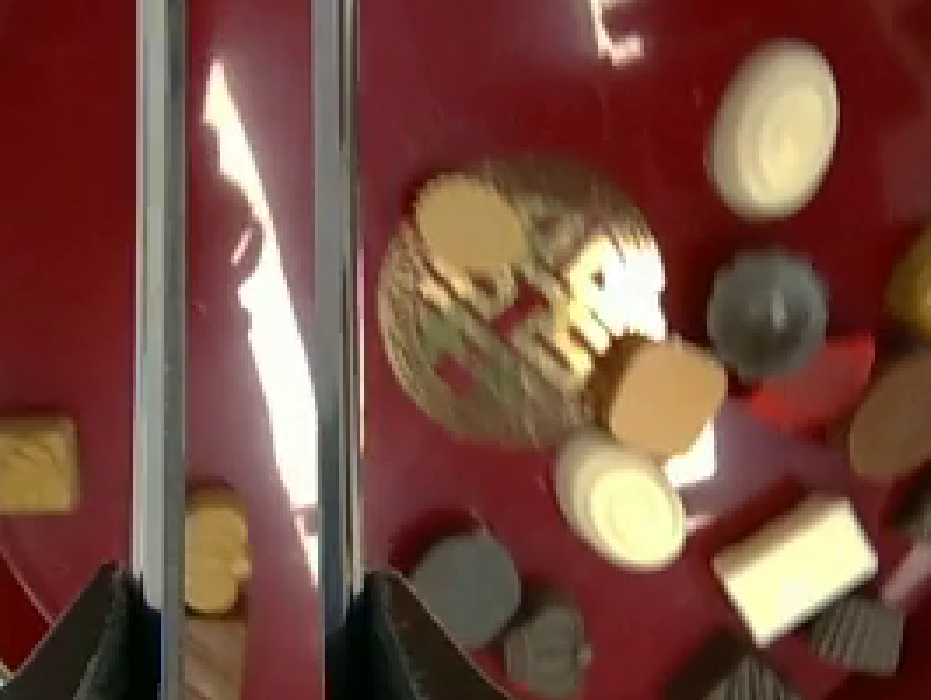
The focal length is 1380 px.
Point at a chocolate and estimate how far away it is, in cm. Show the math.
Pixel: (862, 631)
Opposite edges: (816, 617), (902, 646)
Span in the image = √((902 - 816)² + (646 - 617)²) = 91 px
Actual span ≈ 2.4 cm
Depth = focal length · actual span / span in the image = 1380 · 2.4 / 91 = 36.4 cm
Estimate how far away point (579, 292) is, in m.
0.333
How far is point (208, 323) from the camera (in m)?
0.323
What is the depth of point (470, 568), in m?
0.334
